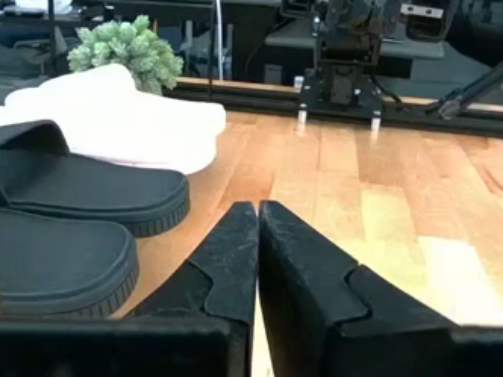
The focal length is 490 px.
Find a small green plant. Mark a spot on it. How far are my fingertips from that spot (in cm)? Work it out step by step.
Where the fingertips would meet: pixel (257, 223), depth ≈ 11.0 cm
Small green plant: pixel (121, 43), depth ≈ 63.6 cm
Ahead = object depth - fingertip depth = 63.6 - 11.0 = 52.6 cm
Right of the fingertips ≈ -12.7 cm
Down from the fingertips ≈ -14.1 cm
Straight-line distance = √(ahead² + right² + down²) = √(52.6² + (-12.7)² + (-14.1)²) = 55.9 cm
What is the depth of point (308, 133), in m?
0.689
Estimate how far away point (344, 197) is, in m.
0.517
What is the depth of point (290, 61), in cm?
107.0
